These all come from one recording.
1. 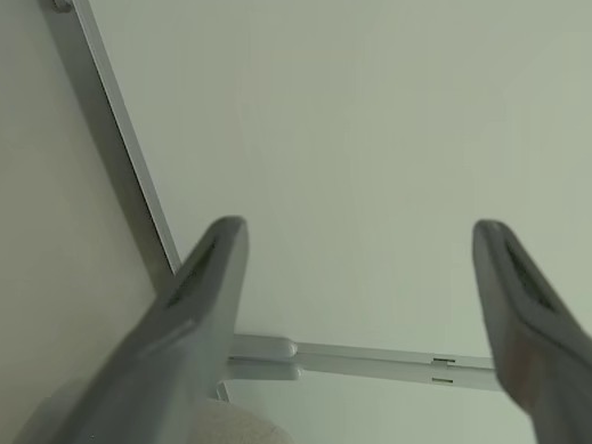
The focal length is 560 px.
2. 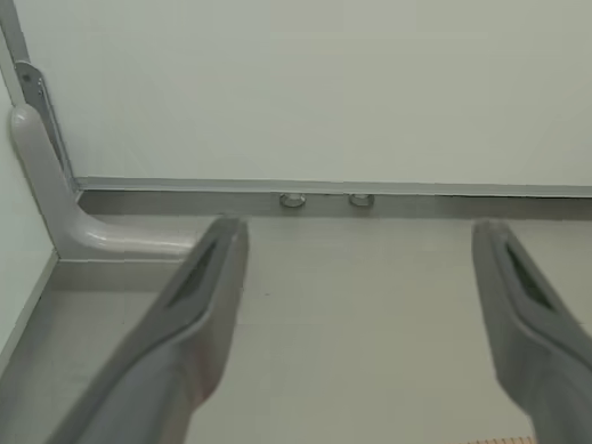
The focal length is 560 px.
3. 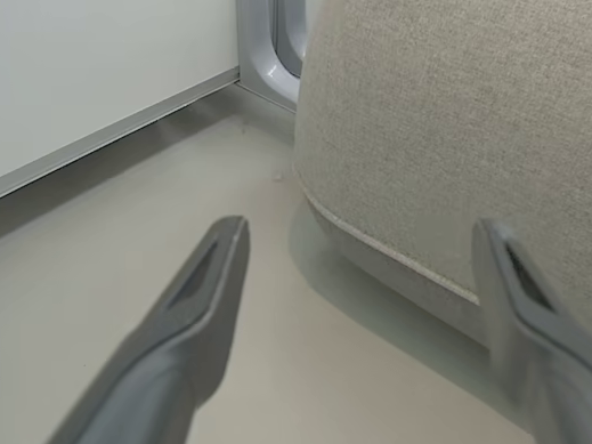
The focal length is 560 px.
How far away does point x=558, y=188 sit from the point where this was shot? 30.2 cm.
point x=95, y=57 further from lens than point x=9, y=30 Yes.
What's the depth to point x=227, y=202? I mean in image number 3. 62.0 cm.
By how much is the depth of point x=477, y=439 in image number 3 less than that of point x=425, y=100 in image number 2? 22.3 cm.
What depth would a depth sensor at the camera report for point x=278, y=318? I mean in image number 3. 51.4 cm.
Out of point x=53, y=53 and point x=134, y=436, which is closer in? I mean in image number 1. Point x=134, y=436.
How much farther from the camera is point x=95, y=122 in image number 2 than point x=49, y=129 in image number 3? 15.3 cm.
